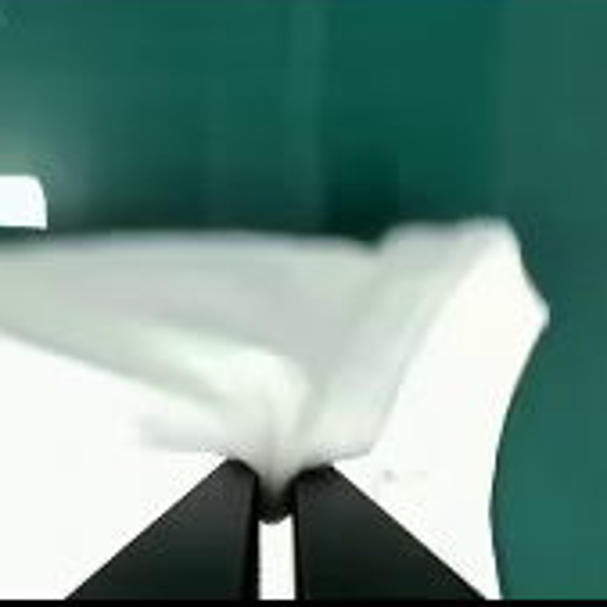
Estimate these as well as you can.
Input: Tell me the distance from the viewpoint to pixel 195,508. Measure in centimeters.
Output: Pixel 195,508 is at a depth of 13.1 centimeters.
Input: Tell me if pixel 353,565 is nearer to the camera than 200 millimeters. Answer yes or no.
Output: yes
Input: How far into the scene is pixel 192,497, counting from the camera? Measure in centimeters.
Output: From where the picture was taken, pixel 192,497 is about 13.5 centimeters away.
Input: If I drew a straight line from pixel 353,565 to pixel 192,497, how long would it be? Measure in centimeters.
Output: The distance separating pixel 353,565 and pixel 192,497 is roughly 3.2 centimeters.
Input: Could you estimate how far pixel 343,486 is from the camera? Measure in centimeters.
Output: The distance between the lens and pixel 343,486 is 14.5 centimeters.
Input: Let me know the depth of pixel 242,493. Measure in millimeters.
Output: Along the camera's viewing axis, pixel 242,493 is 138 millimeters out.
